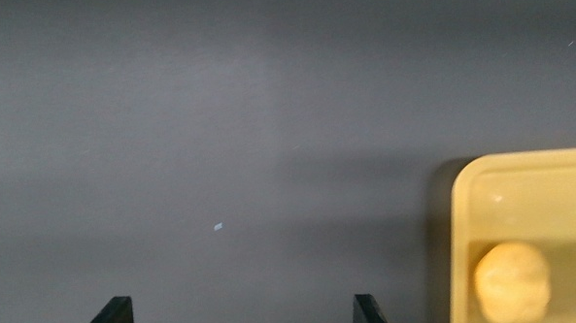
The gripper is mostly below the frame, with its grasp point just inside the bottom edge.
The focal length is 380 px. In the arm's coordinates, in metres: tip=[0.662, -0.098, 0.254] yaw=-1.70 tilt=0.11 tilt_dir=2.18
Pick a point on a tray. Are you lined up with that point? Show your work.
Tray: pixel (537, 193)
Spot straight below the gripper: (277, 200)
Gap right in the image ≈ 0.261 m
Gap up in the image ≈ 0.008 m
Image right, in the arm's axes = (cos(yaw), sin(yaw)) = (cos(-1.70), sin(-1.70)) = (-0.129, -0.992)
Image up, in the arm's axes = (-sin(yaw), cos(yaw)) = (0.992, -0.129)
Move = gap right × image right + gap up × image up = 0.261 × (-0.129, -0.992) + 0.008 × (0.992, -0.129) = (-0.026, -0.260) m
New position = tip + move = (0.662, -0.098) + (-0.026, -0.260) = (0.636, -0.358) m
Distance to move = √((-0.026)² + (-0.260)²) = 0.261 m
Lined up (within 0.02 m)? 0.261 ≥ 0.02, so no
